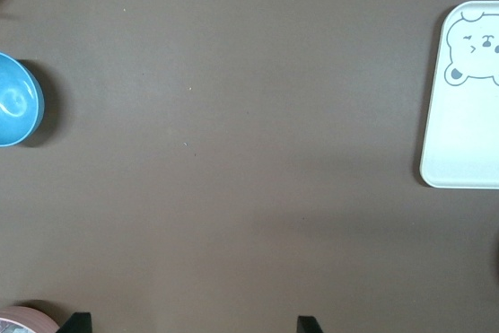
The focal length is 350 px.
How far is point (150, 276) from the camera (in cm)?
62.0
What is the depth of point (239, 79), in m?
0.535
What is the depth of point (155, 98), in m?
0.547
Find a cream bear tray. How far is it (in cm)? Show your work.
Location: (462, 141)
Edges: (461, 4), (461, 188)
Apparent size = 188 - 4 = 184 px
Actual size ~ 26.9 cm
Distance from the camera = focal length * actual size / apparent size = 350 * 26.9 / 184 = 51.2 cm
